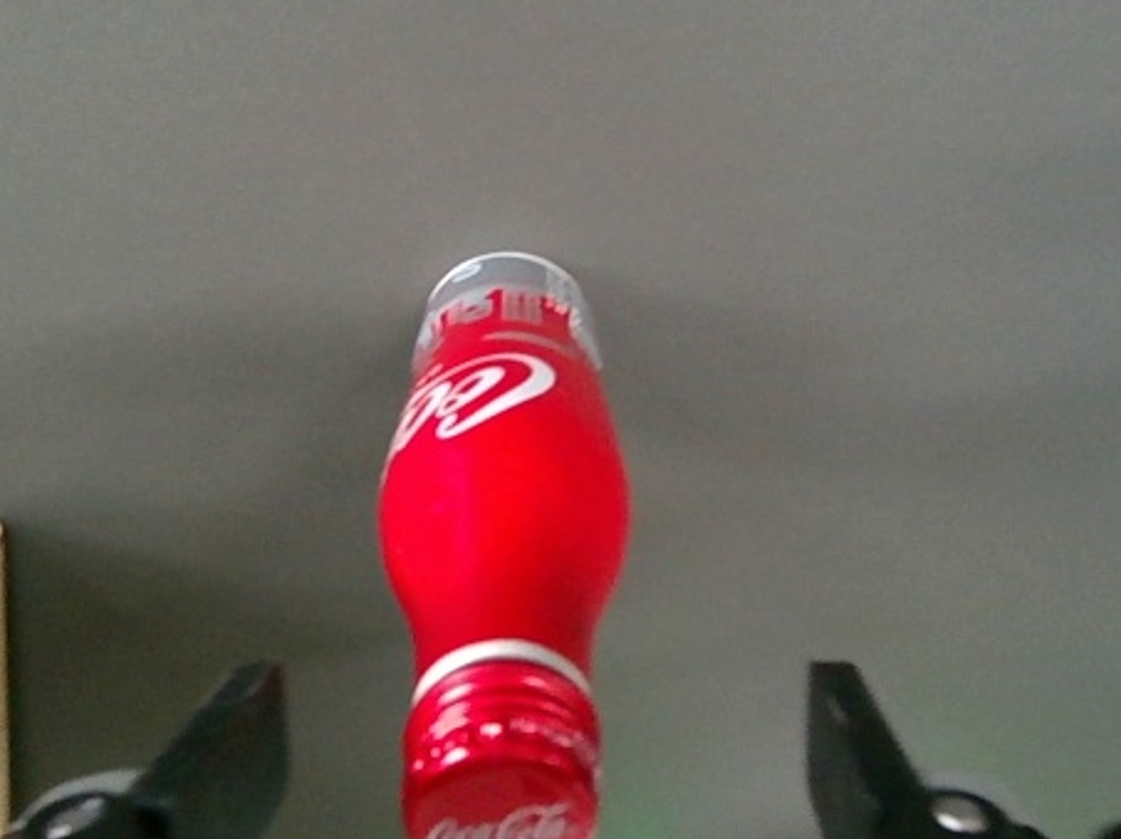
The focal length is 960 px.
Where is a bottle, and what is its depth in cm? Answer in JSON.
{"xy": [503, 486], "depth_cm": 17.2}
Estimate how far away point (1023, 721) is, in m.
0.367
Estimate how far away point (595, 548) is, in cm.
17.3
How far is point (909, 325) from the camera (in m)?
0.302
